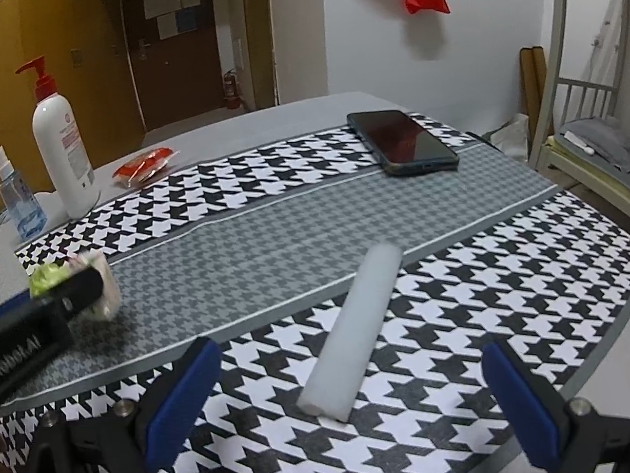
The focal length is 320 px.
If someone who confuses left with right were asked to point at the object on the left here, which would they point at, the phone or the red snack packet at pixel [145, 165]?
The phone.
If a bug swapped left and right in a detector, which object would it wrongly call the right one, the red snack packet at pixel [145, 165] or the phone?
The red snack packet.
